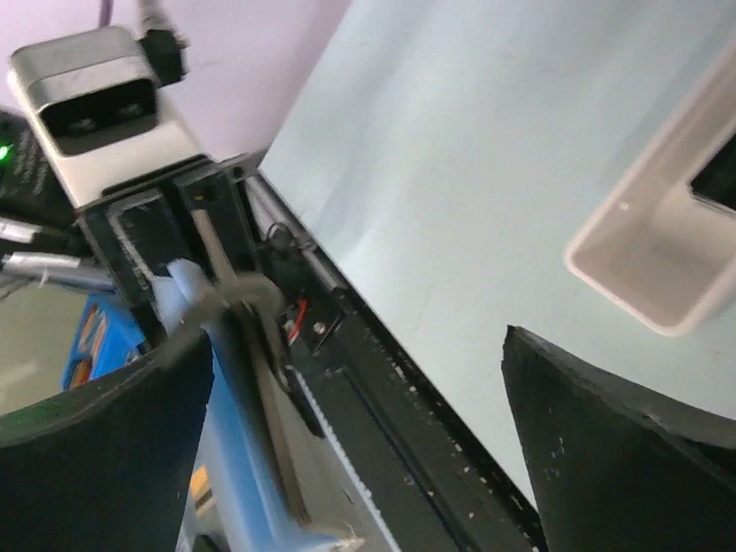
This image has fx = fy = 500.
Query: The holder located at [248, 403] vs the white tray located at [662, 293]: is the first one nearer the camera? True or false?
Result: True.
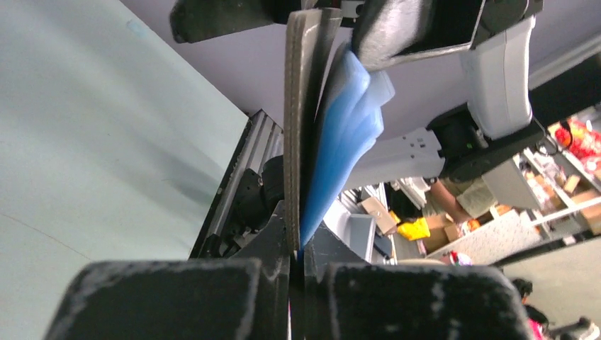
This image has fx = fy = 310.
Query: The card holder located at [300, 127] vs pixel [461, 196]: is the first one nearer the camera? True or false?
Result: True.
